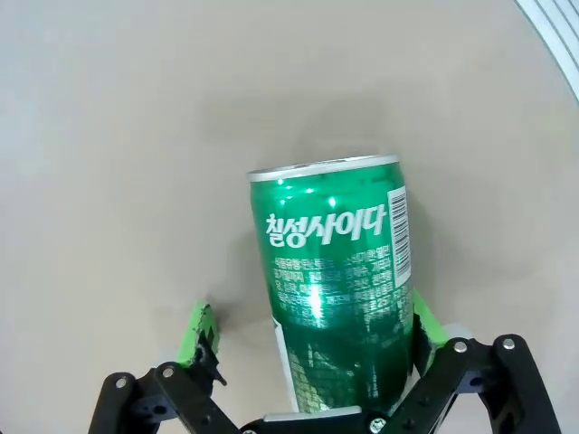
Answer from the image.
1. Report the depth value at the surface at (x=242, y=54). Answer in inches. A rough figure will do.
~5 in
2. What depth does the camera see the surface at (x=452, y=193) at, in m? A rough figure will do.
~0.13 m
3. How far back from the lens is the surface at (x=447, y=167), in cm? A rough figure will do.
~13 cm
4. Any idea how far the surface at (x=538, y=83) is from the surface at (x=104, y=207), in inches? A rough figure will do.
~9 in
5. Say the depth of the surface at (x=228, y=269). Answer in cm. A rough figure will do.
~15 cm
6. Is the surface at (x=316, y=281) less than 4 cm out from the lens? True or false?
false
